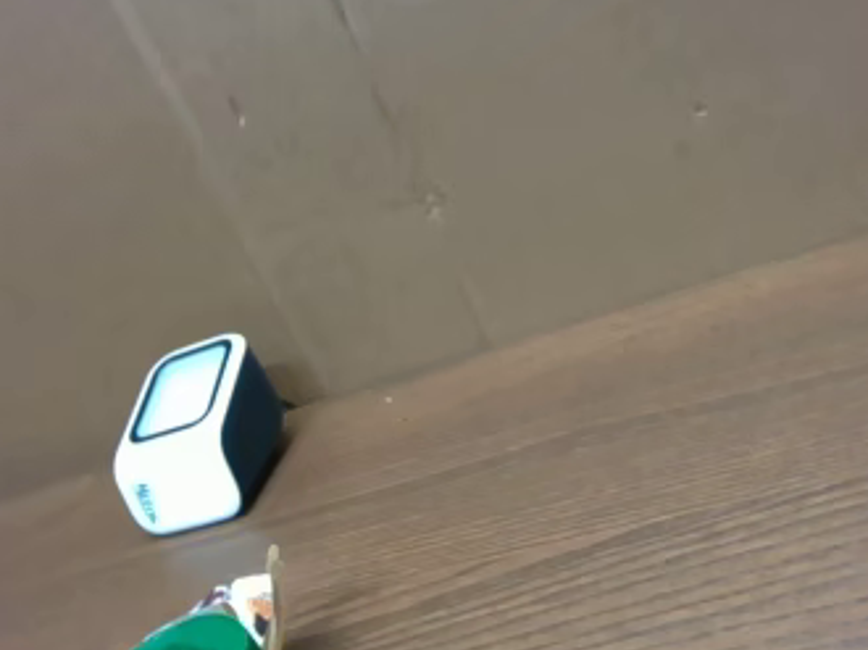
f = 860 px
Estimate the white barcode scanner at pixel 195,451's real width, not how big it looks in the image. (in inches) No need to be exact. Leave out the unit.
5
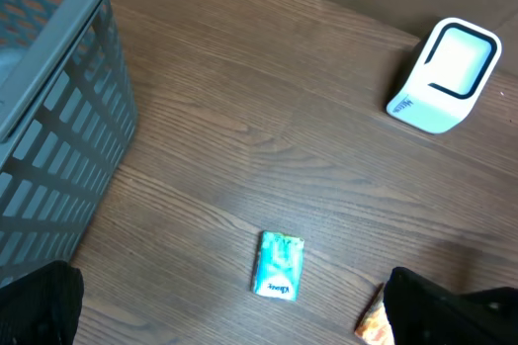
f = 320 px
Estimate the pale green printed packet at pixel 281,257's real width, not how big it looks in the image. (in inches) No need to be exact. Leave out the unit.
2
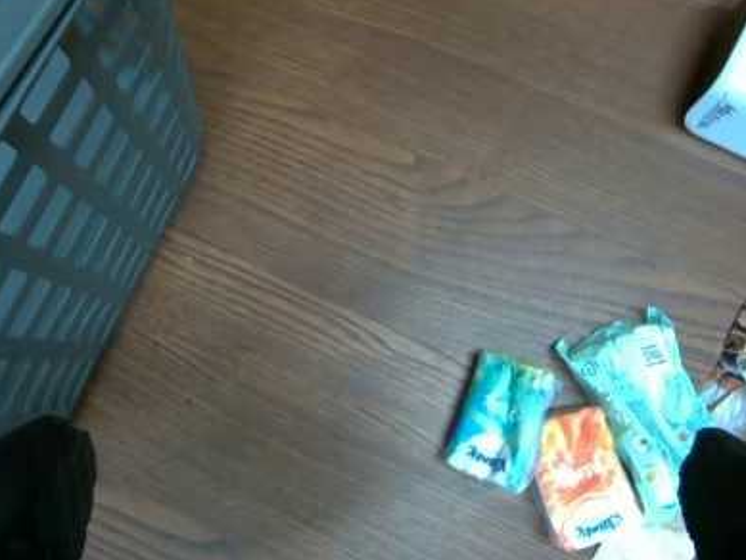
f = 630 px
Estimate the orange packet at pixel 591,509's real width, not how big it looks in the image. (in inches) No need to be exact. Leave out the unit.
2
